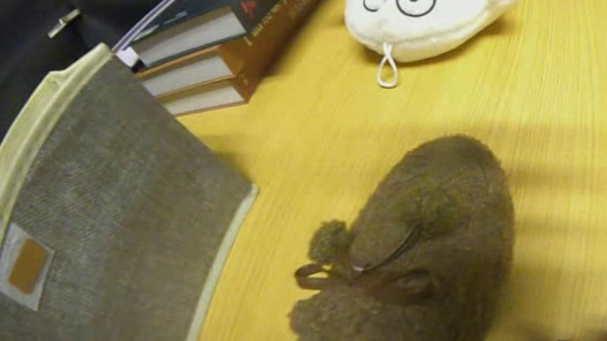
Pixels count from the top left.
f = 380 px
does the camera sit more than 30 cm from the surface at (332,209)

no

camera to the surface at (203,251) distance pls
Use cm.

26.6 cm

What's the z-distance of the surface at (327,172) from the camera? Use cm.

28.3 cm

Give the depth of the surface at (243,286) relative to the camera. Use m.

0.266 m

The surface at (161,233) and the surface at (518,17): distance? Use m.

0.368 m

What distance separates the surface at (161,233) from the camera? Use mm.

236 mm

